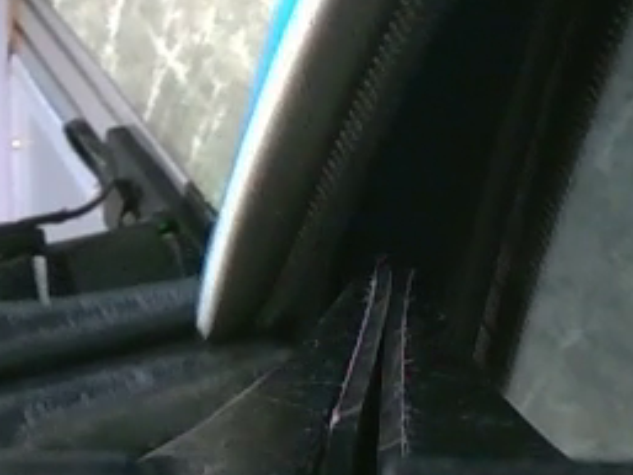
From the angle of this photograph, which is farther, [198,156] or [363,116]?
[198,156]

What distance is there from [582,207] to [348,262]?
0.415 feet

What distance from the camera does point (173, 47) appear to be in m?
0.475

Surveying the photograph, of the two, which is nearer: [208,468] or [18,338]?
[208,468]

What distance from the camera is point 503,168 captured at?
0.159 m

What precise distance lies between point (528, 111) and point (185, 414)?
7.2 cm

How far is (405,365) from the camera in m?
0.102

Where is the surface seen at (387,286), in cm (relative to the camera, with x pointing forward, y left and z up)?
(13.4, -1.0, -0.7)

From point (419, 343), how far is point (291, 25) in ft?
0.135

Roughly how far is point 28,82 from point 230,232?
58.1 cm

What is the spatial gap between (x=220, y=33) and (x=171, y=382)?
298mm

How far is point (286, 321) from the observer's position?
15.8 centimetres

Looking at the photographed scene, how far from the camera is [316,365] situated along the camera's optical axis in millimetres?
104

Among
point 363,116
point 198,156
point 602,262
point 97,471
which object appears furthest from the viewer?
point 198,156

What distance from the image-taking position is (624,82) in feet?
0.782

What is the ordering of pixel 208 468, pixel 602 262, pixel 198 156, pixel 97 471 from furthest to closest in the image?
pixel 198 156
pixel 602 262
pixel 208 468
pixel 97 471

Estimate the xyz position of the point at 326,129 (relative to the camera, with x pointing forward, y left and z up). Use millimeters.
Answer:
(129, -1, 15)

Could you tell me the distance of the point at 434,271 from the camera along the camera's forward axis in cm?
16.3

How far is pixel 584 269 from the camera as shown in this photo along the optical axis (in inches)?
10.44

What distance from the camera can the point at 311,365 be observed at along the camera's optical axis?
10.4 centimetres

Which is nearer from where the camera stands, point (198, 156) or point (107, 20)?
point (198, 156)

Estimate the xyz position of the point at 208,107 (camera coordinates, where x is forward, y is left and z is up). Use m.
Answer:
(0.458, 0.050, 0.061)
